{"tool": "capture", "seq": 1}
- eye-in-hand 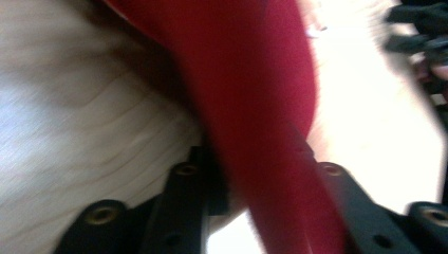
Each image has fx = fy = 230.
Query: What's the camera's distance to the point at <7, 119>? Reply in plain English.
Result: Roughly 3.1 inches.
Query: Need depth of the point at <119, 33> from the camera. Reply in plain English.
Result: It's 3.8 inches away.
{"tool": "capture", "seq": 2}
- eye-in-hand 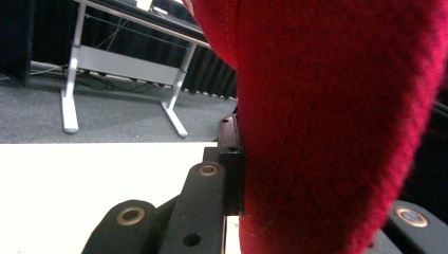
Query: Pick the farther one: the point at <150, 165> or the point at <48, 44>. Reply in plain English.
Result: The farther one is the point at <48, 44>.
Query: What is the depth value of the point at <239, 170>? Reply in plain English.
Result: Depth: 3.4 inches.
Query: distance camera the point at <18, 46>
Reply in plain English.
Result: Looks like 48.3 inches.
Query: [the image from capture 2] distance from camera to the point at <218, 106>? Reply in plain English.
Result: 98.5 inches from the camera.
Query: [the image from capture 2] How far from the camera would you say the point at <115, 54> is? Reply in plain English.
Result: About 58.5 inches.
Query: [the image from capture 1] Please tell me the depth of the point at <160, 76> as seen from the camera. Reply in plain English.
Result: 4.7 inches from the camera.
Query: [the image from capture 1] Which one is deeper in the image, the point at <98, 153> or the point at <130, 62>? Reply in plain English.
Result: That's the point at <130, 62>.
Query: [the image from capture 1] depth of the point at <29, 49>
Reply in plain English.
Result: Close to 3.5 inches.
